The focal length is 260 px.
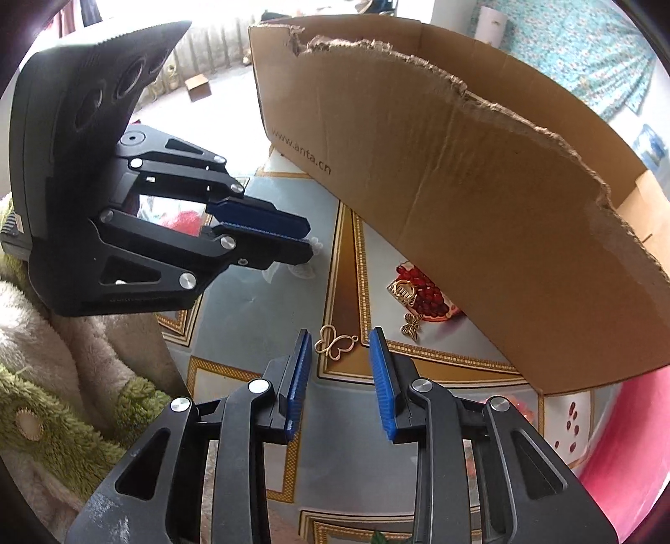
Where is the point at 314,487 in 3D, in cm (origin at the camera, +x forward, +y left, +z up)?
(9.6, 1.4, -10.6)

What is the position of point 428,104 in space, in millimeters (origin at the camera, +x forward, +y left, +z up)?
(75, -32, 62)

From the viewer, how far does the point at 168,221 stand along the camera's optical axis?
0.545ft

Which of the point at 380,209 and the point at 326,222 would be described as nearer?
the point at 380,209

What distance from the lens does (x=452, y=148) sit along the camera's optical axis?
8.2 cm

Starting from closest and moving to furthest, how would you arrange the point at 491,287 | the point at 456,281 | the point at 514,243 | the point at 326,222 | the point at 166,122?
the point at 514,243, the point at 491,287, the point at 456,281, the point at 326,222, the point at 166,122

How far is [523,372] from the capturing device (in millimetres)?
120

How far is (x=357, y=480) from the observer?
0.099 meters

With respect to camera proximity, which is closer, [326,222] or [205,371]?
[205,371]

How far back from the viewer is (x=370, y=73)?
0.082 m

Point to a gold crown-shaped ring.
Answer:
(404, 290)

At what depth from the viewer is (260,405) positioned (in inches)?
2.83

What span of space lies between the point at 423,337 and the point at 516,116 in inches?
4.60

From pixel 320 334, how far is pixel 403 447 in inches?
2.97

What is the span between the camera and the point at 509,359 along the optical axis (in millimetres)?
126

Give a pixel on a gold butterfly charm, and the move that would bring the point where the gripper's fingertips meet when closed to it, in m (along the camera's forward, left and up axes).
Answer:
(335, 344), offset (0.003, 0.004, 0.000)

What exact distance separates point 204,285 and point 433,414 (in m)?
0.099

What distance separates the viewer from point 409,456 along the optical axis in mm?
105

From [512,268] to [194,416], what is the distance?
0.434 feet
